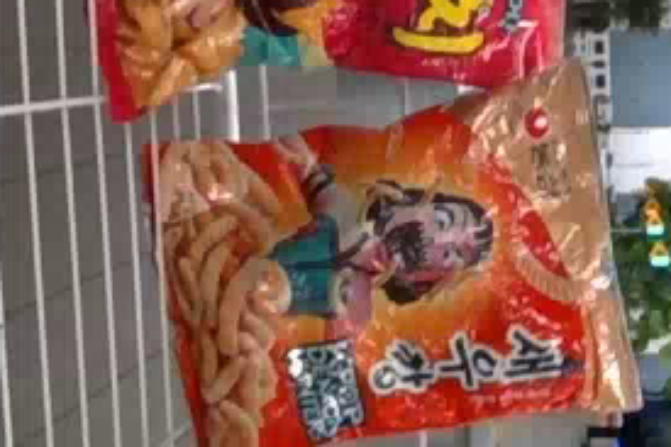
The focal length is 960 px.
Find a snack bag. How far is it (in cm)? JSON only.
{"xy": [406, 277], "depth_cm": 43.3}
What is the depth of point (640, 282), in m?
7.611
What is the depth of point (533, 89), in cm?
44.1
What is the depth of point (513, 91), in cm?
44.2
